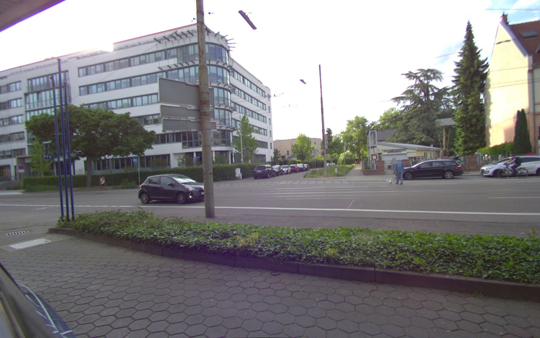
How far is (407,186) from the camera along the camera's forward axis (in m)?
17.0

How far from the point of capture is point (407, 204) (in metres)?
10.5

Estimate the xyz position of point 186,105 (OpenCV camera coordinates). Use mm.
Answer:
(-2590, -1983, 9125)

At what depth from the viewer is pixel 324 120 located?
30468 mm

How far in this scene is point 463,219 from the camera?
25.7ft

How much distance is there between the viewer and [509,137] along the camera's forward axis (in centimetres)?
3100

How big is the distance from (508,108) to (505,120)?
1533mm

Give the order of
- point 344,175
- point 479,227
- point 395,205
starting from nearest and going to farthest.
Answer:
point 479,227
point 395,205
point 344,175

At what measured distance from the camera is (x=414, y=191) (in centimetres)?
1411

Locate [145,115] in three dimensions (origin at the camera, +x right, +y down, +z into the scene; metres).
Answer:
(-18.88, -8.00, 43.97)

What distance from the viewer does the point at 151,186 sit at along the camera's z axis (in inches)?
591

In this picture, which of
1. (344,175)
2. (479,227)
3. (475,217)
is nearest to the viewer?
(479,227)

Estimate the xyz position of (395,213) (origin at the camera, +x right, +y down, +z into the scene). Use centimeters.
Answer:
(422, 144, 914)

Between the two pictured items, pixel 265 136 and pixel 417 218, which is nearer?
pixel 417 218

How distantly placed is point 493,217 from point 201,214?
9.27 metres

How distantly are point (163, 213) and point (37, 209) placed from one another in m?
10.4

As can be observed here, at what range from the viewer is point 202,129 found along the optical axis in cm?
930

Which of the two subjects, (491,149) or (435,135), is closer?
(491,149)

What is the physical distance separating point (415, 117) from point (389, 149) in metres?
41.8

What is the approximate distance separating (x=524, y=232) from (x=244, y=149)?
37295 mm

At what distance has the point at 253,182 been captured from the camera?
29.9 metres

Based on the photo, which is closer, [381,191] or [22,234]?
[22,234]

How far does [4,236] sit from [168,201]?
22.4 ft
